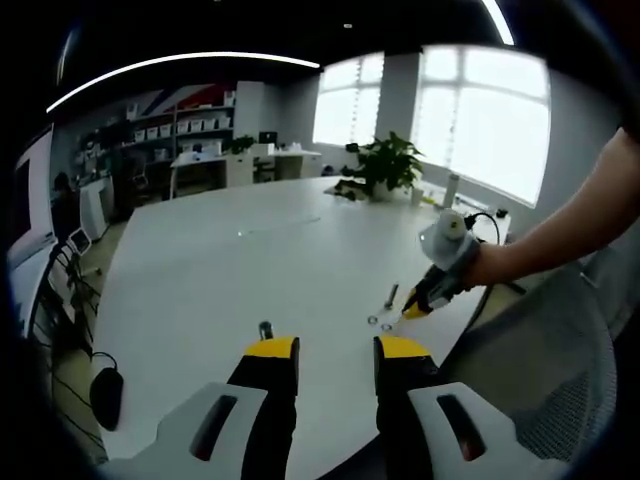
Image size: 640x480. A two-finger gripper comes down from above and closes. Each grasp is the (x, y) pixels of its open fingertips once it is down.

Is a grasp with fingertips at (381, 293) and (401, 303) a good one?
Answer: Yes

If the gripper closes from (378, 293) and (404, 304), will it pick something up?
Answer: Yes

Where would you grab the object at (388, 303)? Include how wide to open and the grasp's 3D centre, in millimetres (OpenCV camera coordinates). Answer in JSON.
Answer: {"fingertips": [[381, 298], [401, 297]], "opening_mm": 44, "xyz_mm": [115, 105, 395]}

